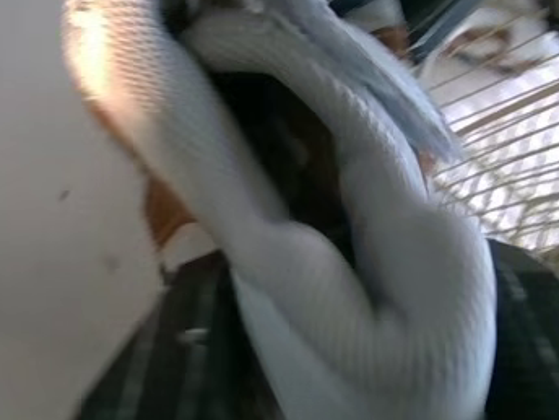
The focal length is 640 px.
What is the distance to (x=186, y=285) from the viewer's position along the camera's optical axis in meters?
0.079

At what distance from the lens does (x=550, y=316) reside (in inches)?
2.69

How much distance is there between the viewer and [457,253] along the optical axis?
0.223ft

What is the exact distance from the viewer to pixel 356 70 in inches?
3.19

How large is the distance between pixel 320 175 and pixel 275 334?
2.3cm

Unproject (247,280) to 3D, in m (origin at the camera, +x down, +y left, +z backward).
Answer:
(0.008, 0.004, -0.074)

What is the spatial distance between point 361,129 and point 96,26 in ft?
0.126

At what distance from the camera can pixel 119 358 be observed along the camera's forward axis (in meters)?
0.070

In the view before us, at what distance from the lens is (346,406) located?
0.217ft

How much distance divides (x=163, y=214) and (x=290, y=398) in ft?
0.118

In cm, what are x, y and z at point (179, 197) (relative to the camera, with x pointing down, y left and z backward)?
(-0.2, 1.3, -8.3)

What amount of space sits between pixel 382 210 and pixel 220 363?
0.083ft

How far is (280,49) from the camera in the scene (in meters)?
0.081

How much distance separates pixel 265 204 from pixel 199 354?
1.9 centimetres

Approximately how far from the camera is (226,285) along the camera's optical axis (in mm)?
79

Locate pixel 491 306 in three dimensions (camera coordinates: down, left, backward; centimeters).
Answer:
(1.0, -2.3, -6.8)

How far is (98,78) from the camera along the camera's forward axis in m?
0.087

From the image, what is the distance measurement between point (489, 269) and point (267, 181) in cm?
2.9
